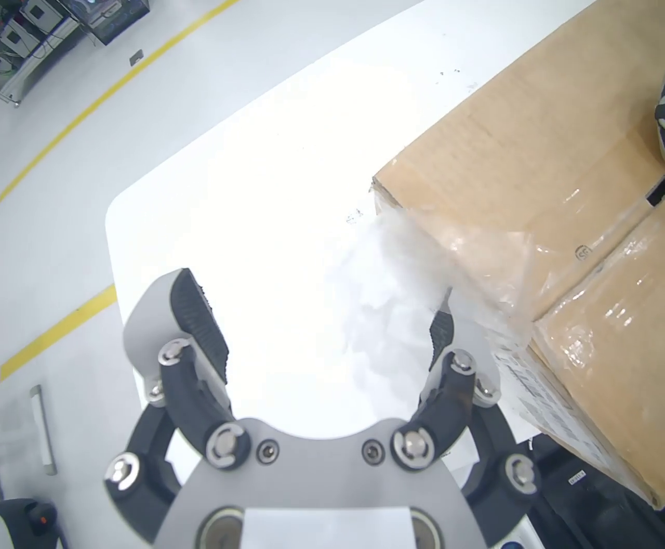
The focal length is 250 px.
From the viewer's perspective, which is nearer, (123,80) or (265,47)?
(265,47)

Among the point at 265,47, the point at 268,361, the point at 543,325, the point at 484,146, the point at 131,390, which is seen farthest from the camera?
the point at 265,47

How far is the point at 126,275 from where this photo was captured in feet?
1.370

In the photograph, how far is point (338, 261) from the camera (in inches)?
12.91

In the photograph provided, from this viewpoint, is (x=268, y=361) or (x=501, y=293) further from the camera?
(x=268, y=361)

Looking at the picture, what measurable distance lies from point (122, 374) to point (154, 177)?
1.116 meters

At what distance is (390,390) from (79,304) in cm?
170.3

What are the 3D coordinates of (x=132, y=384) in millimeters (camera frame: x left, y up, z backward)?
(876, -493, -1094)

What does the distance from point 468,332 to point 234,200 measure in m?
0.380

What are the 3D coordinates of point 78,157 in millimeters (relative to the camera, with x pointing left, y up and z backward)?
(1629, 797, -1528)

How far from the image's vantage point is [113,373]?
1127 millimetres

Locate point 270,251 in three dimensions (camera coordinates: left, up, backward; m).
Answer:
(0.074, 0.036, -0.355)

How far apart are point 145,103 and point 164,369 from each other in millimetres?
2067

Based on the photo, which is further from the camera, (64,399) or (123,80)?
(123,80)

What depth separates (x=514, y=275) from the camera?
4.98 inches

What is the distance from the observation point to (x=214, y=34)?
1449mm

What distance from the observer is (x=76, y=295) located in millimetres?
1282

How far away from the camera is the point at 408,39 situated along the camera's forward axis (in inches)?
14.33

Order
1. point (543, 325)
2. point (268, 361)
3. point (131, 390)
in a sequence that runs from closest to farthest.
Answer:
1. point (543, 325)
2. point (268, 361)
3. point (131, 390)

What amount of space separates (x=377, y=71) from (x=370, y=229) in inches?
10.19

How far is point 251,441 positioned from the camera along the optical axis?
6.1 cm

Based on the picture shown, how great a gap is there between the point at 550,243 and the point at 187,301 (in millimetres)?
182

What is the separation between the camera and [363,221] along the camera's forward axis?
330 mm
